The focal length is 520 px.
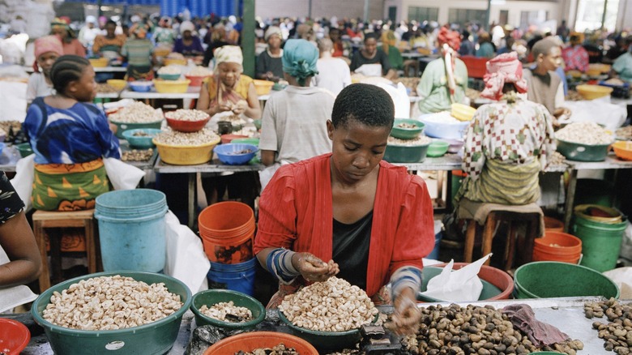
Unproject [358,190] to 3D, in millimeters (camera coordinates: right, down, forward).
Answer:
(167, 49, 2057)

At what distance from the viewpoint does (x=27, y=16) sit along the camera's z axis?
37.0 feet

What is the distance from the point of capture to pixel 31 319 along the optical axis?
6.43 feet

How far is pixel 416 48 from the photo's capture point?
16.5 metres

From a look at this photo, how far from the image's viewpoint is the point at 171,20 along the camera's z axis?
2181 cm

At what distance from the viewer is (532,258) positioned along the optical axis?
456 cm

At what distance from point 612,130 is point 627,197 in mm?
1259

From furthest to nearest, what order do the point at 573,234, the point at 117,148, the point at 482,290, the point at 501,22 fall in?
the point at 501,22, the point at 573,234, the point at 117,148, the point at 482,290

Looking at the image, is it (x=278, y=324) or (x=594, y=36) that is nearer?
(x=278, y=324)

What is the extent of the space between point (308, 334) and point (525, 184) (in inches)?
124

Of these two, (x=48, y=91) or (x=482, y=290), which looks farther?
(x=48, y=91)

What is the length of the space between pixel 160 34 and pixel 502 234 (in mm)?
11068

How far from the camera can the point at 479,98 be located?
7.84 m

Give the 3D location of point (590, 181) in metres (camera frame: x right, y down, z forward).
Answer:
(2.94, 0.04, 5.61)

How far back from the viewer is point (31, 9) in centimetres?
1134

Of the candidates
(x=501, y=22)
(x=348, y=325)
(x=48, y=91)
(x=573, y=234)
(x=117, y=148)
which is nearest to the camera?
(x=348, y=325)

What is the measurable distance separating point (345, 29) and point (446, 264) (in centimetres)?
1993

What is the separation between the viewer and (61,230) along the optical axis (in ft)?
13.1

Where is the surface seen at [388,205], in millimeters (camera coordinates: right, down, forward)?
(286, 110, 2064)

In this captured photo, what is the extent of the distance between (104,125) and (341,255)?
2.38 m

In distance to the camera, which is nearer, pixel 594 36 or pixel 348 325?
pixel 348 325

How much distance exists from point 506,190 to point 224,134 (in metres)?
2.61

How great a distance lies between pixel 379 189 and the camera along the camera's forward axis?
2055 mm
